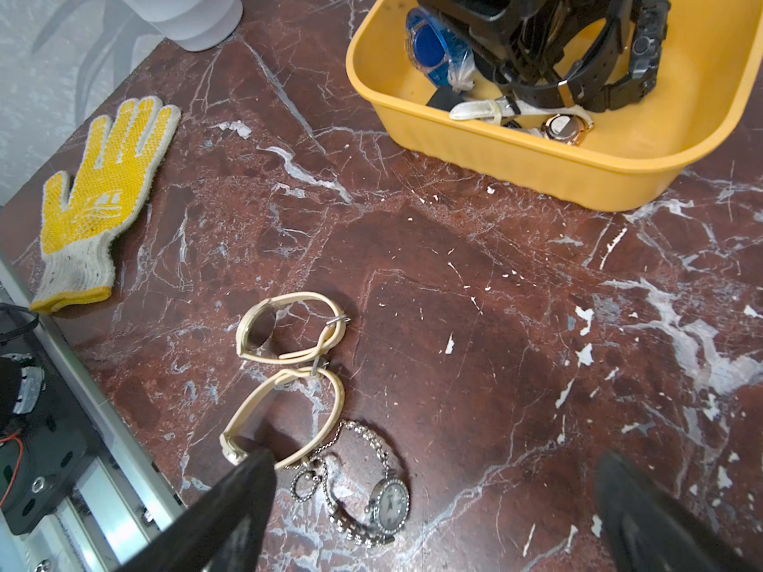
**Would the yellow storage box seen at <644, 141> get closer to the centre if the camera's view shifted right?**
Yes

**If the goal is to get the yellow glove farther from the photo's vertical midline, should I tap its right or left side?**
Right

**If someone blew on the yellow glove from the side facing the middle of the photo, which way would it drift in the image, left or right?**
Left

